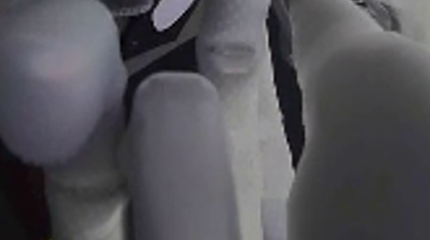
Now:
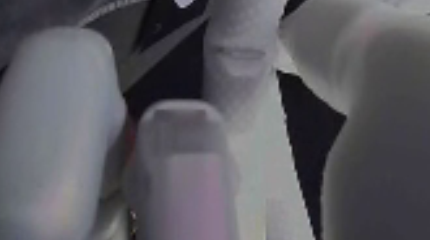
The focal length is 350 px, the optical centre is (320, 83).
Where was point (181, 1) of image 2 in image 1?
[159, 24]
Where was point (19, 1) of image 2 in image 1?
out of view
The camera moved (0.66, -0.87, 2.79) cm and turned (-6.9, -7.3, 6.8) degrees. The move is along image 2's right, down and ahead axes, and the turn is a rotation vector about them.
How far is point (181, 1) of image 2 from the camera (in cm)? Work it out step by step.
Match in image 1: (159, 24)
Lens distortion: too large to triangulate
Depth ≈ 36.5 cm
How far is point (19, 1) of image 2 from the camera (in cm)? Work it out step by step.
Match in image 1: out of view, so can't triangulate
Depth ≈ 15.3 cm
